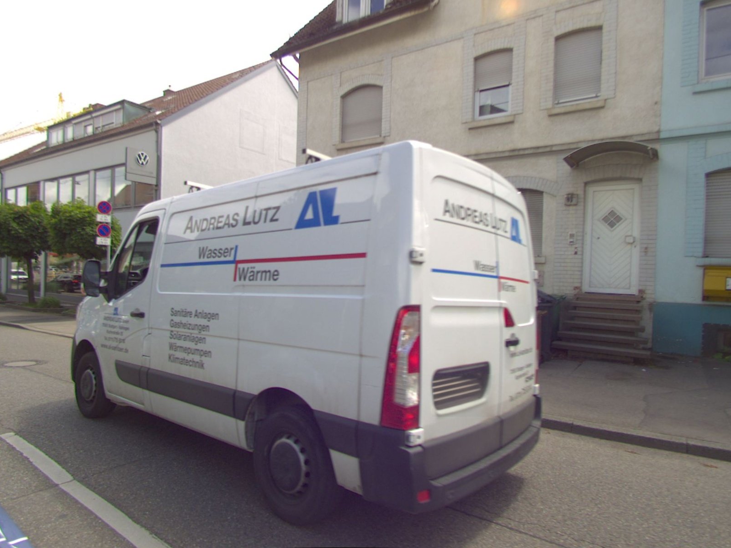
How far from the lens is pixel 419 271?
7.44 ft

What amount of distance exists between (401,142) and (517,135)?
0.63 metres

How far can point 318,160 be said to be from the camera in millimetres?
2916

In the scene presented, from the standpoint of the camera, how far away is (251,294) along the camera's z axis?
9.93 ft

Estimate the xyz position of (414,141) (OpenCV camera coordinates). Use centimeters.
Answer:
(26, -68, 243)

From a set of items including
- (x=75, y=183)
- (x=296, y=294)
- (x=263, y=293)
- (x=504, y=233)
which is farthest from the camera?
(x=75, y=183)

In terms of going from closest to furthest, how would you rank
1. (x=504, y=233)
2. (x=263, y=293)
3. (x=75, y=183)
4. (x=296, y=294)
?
(x=504, y=233), (x=296, y=294), (x=263, y=293), (x=75, y=183)

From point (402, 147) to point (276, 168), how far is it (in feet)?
3.53

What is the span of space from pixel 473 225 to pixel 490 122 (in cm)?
49

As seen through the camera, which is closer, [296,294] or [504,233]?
[504,233]

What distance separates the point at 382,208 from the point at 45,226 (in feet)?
64.7

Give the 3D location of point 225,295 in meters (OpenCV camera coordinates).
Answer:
(-1.00, 0.15, 3.22)

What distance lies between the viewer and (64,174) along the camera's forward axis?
2192cm

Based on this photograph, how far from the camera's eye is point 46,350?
8682mm

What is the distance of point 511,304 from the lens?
1.93 metres

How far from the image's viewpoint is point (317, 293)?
8.52ft

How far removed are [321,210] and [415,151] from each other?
69 centimetres

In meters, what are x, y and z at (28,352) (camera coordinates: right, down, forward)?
(-6.48, 1.48, 8.48)

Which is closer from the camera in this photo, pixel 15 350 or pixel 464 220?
pixel 464 220

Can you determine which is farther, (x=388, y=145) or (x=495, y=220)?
(x=388, y=145)

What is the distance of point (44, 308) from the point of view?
17368mm

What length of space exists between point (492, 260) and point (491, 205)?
0.79ft

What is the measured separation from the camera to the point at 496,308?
199 centimetres
